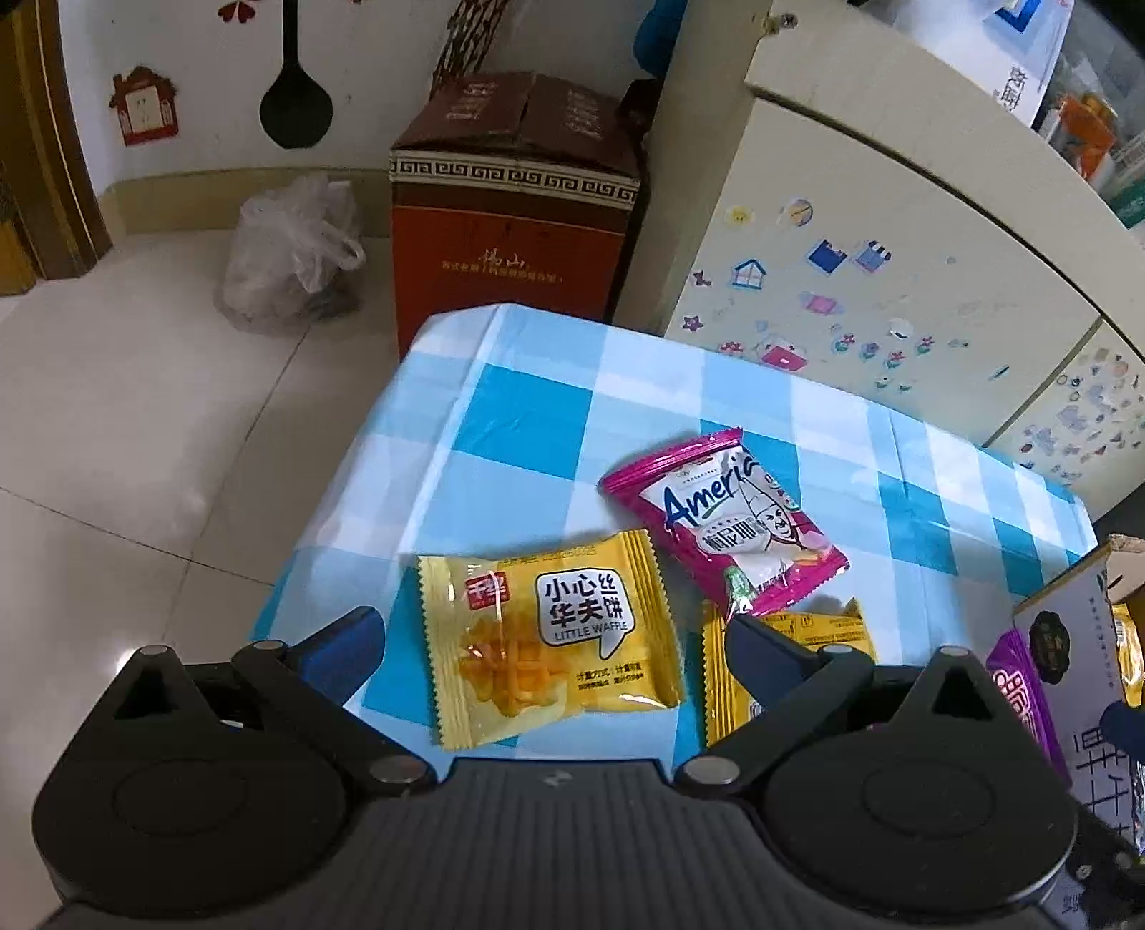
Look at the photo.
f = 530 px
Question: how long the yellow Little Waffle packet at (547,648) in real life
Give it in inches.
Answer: roughly 3.3 in

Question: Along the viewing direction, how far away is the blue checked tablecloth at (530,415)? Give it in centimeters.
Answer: roughly 23.4 cm

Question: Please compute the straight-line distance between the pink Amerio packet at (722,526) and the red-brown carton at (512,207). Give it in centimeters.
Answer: roughly 32.5 cm

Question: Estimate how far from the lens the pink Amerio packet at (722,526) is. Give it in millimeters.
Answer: roughly 197 mm

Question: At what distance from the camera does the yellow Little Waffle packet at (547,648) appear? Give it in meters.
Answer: roughly 0.168 m

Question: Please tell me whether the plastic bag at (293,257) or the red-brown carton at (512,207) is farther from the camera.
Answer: the plastic bag

